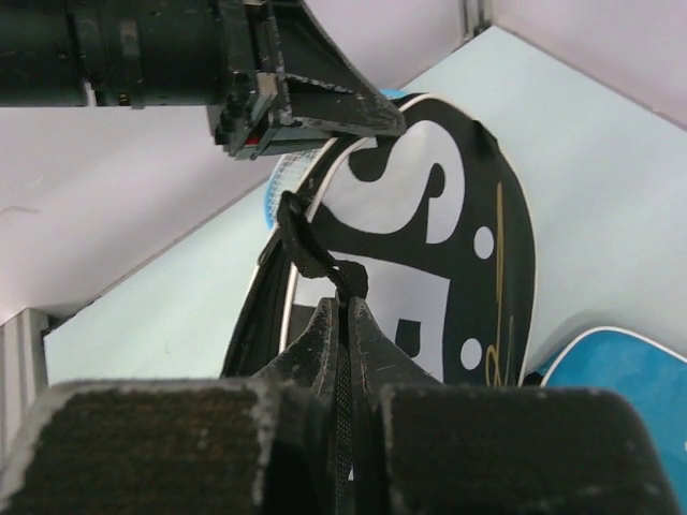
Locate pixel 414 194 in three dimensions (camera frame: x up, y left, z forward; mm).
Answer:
(37, -38, 238)

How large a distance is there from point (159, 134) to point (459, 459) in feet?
1.761

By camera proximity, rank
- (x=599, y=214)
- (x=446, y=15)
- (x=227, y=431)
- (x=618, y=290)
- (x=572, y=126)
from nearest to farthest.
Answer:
(x=227, y=431) < (x=618, y=290) < (x=599, y=214) < (x=572, y=126) < (x=446, y=15)

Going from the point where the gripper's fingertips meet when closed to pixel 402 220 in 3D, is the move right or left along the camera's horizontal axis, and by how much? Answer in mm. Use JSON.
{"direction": "right", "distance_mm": 30}

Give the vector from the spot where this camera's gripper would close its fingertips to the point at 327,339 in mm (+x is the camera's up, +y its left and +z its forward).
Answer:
(-3, 4, -47)

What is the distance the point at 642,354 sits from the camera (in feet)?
0.990

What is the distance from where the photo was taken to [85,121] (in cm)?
44.1

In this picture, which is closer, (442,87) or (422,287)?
(422,287)

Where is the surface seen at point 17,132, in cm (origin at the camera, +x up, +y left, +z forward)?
(12.9, 33.3, 41.9)

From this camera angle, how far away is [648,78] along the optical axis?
40.7 centimetres

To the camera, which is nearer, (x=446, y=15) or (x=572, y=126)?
(x=572, y=126)

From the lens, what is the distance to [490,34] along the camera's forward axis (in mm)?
528

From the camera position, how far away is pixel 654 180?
37.4 cm

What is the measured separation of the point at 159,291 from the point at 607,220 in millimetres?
482

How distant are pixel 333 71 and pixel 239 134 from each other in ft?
0.195

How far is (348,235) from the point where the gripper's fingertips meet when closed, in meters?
0.065

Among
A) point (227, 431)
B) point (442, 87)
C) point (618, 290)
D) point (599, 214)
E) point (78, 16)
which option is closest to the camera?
point (227, 431)

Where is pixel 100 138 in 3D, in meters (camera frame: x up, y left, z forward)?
(0.134, 0.274, 0.460)

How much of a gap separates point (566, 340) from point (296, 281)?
0.249 m

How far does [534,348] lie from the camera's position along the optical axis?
34.1 cm

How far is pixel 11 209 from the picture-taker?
0.467 meters

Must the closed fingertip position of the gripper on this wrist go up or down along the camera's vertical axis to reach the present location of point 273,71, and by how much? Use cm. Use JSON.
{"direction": "up", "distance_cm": 10.0}

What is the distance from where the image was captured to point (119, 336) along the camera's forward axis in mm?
489

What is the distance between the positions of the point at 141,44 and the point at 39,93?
4.5cm

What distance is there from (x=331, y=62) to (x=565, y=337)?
0.902ft

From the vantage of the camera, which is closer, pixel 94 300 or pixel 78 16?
pixel 78 16

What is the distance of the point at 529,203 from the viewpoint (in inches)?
15.86
